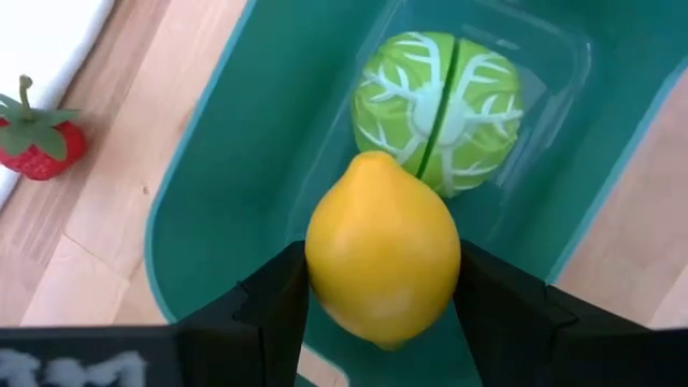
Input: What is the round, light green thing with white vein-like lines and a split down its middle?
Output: It looks like a toy cabbage made of two halves.
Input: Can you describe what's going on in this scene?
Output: A black gripper has a yellow toy lemon between its fingers, above a green bin that contains a toy cabbage. The bin sits on a light wooden surface. Off to the left, a toy strawberry lies beside something white that looks like cloth.
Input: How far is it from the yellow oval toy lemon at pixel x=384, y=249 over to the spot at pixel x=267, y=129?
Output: approx. 6.0 centimetres
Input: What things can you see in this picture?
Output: I can see a toy lemon, a toy cabbage, a green bin, a toy strawberry, a white cloth and black gripper fingers on a wooden surface.
